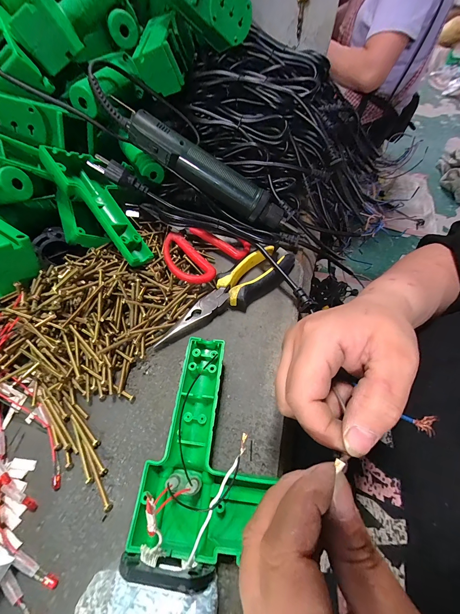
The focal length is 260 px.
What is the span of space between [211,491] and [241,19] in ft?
1.725

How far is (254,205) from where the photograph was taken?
0.338m

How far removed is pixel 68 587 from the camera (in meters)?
0.174

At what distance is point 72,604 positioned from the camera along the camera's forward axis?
170 millimetres

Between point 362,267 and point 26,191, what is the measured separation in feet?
5.155

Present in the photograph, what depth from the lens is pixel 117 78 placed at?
0.326 meters

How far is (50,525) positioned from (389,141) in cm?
154.9

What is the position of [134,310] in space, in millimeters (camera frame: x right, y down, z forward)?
(-101, 4, 271)

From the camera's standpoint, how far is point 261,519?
0.395 ft

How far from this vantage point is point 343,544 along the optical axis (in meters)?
0.113

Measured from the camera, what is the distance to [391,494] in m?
0.166

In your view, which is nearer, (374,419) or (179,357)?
(374,419)

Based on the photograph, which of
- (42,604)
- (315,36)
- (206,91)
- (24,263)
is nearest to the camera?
(42,604)

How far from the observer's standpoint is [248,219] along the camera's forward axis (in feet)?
1.160

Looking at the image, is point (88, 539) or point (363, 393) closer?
point (363, 393)

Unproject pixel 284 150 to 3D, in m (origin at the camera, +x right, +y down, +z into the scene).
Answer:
(0.082, -0.232, 0.384)

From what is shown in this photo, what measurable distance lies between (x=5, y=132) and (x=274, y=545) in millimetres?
412

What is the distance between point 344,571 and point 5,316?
0.316m

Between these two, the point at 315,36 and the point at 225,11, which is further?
the point at 315,36

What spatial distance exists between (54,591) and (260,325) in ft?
0.833

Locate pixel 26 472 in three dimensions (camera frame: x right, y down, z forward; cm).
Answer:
(-16.3, 13.2, 20.7)

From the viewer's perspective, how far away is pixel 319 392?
138 mm

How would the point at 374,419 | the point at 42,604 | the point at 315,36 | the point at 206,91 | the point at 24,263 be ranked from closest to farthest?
1. the point at 374,419
2. the point at 42,604
3. the point at 24,263
4. the point at 206,91
5. the point at 315,36
